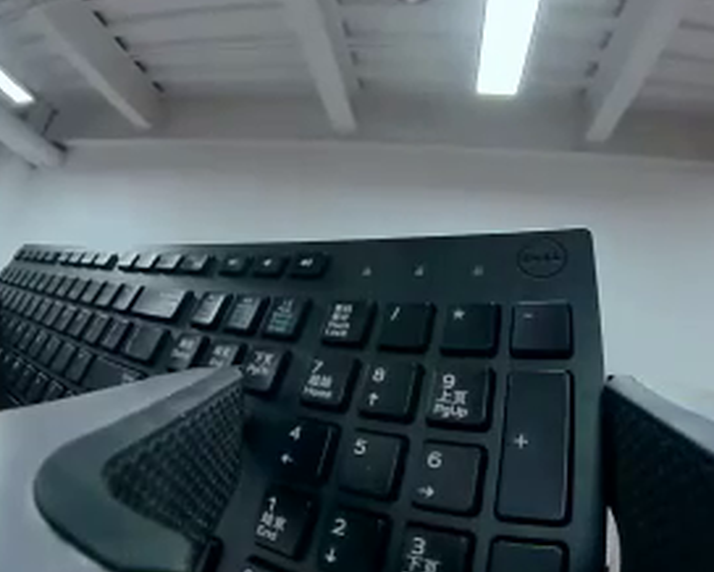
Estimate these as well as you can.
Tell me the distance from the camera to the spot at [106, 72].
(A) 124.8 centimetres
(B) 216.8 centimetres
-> (B)
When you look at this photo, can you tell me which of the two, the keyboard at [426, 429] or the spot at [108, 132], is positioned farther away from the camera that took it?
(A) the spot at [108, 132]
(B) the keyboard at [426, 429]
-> (A)
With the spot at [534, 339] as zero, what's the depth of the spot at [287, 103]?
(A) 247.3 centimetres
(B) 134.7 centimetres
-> (A)
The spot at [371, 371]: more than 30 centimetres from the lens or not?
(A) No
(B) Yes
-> (A)
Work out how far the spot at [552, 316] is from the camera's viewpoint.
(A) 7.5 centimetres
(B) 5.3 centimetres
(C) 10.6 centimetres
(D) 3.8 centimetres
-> (C)
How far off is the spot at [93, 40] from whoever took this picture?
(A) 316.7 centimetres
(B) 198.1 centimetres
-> (B)
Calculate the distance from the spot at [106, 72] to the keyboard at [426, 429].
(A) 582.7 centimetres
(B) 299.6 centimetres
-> (B)
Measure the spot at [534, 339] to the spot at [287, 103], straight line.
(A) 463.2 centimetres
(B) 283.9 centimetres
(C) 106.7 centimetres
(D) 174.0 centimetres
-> (B)
